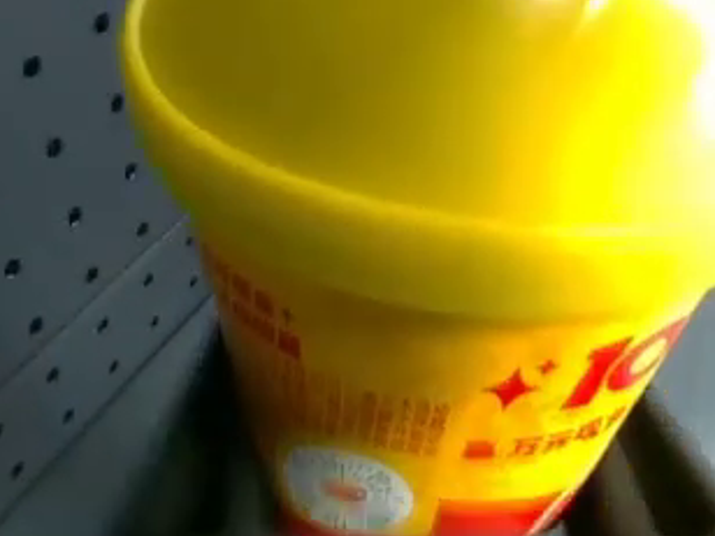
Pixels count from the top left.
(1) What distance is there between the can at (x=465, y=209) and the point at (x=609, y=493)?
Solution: Around 0.046 m.
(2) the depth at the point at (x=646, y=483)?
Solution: Depth: 0.087 m.
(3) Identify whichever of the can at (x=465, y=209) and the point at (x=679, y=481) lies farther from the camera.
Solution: The point at (x=679, y=481), by depth.
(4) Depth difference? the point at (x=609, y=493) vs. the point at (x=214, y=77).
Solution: About 0.021 m further away.
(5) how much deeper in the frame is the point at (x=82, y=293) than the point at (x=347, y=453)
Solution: My estimate is 0.164 m.
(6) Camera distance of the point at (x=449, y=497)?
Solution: I'd say 0.076 m.
